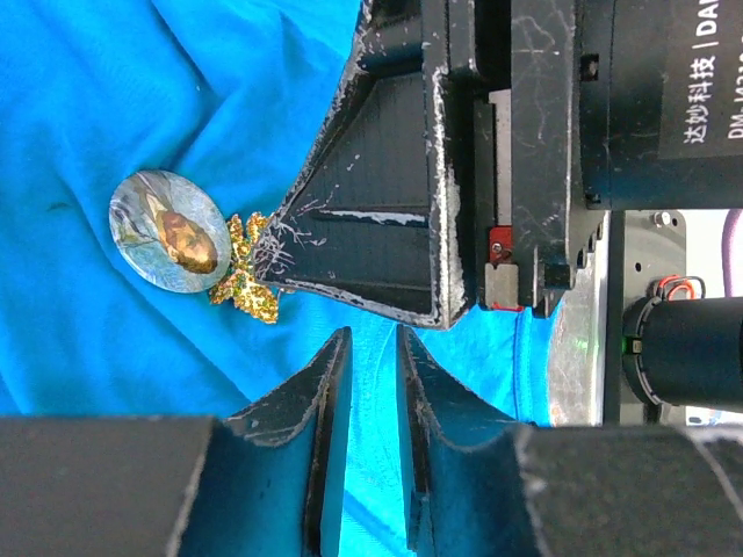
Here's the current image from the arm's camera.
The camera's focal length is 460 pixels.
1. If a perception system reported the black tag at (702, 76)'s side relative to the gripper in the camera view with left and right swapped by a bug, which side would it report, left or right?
Left.
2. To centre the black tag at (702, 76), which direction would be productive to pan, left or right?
Right.
